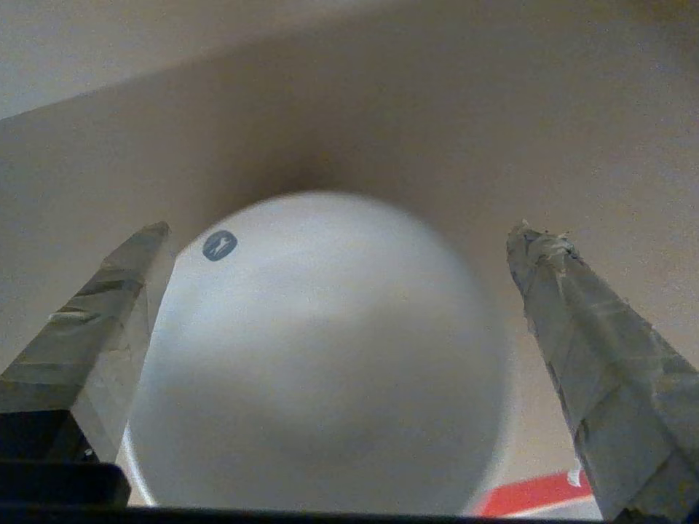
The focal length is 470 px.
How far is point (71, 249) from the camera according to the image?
9.66 inches

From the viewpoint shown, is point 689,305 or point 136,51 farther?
point 136,51

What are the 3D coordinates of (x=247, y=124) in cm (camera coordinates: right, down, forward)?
(-6.0, -8.0, 26.9)

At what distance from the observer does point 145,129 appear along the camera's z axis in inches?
10.91

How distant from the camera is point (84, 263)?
241mm

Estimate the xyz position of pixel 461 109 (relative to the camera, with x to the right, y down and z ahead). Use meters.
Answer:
(0.059, -0.081, 0.257)

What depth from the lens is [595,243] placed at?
0.215m

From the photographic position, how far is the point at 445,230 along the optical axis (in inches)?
8.91

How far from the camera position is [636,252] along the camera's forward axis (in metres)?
0.211

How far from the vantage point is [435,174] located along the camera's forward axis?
0.241 metres

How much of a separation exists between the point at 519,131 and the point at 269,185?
0.430 ft

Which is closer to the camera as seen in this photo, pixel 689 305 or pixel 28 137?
pixel 689 305

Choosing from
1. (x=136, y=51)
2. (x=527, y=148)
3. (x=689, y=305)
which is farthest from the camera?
(x=136, y=51)

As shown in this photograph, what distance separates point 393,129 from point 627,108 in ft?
0.371

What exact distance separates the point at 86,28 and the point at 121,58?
0.026m

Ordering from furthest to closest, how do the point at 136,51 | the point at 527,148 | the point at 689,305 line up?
the point at 136,51 > the point at 527,148 > the point at 689,305

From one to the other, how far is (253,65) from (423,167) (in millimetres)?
129

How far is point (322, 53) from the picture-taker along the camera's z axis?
287 millimetres

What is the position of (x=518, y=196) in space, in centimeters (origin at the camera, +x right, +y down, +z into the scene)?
(7.9, -3.1, 22.9)

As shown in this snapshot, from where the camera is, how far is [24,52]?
0.866ft

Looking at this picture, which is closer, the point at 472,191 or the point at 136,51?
the point at 472,191

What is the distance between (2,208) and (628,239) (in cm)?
33.4

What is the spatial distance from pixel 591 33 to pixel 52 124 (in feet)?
1.068
